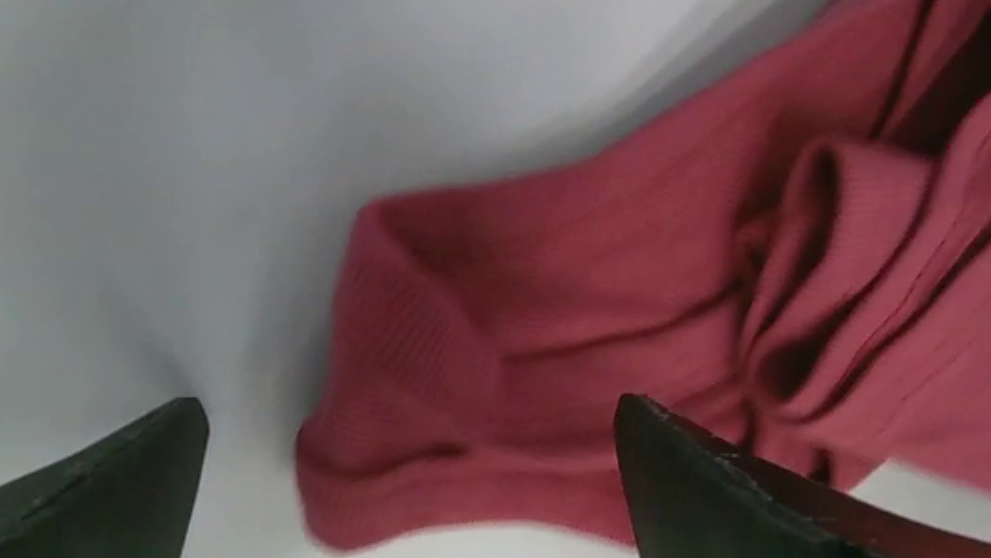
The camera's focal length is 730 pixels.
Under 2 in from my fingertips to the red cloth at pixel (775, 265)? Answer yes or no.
No.

